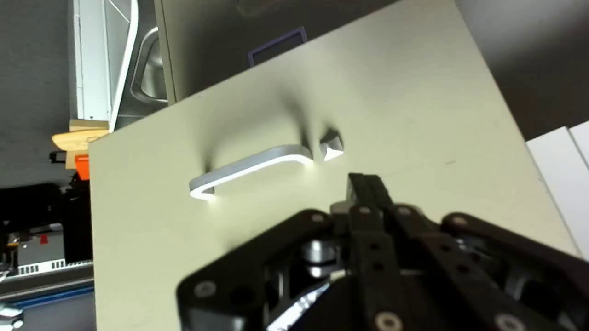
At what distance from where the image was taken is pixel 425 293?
0.289ft

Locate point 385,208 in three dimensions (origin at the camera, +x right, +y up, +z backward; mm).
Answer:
(35, -17, -134)

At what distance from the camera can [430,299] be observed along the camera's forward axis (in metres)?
0.086

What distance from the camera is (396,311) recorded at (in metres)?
0.070

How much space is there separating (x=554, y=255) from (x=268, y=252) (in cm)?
8.6

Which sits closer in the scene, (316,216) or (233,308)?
(233,308)

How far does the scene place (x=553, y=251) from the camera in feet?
0.340

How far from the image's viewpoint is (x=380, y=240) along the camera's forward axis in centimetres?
10.0

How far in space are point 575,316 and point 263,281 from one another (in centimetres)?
8.2

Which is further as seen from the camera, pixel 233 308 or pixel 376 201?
pixel 376 201

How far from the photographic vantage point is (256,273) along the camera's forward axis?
0.302 ft

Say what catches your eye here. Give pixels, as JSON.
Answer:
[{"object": "small lock knob", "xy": [331, 148]}]

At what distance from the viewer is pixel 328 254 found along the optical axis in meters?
0.122

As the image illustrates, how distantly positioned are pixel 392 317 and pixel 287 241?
0.044 meters

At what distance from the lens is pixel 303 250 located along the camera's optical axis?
110mm

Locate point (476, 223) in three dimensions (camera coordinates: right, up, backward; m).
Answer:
(0.062, -0.020, -0.118)

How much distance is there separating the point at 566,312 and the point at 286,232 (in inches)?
3.16
